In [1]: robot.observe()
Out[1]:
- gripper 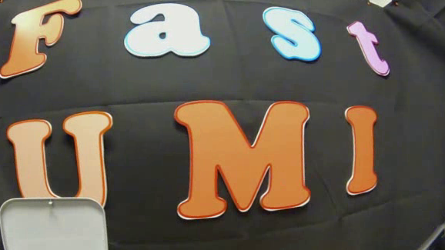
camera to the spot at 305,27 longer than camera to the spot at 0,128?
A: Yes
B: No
A

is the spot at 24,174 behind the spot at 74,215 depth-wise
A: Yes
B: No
A

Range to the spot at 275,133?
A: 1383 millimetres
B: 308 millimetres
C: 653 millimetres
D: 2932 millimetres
C

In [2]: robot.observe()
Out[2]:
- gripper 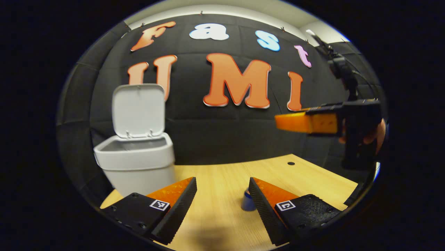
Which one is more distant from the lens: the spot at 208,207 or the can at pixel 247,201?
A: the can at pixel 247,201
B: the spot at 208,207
B

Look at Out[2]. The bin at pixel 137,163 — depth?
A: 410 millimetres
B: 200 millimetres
B

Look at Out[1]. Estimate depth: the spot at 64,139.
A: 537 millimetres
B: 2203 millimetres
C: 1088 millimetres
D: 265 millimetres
A

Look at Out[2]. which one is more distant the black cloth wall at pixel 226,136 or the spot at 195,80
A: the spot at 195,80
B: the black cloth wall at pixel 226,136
B

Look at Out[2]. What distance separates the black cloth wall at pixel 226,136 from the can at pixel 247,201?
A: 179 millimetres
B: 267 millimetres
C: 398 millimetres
C

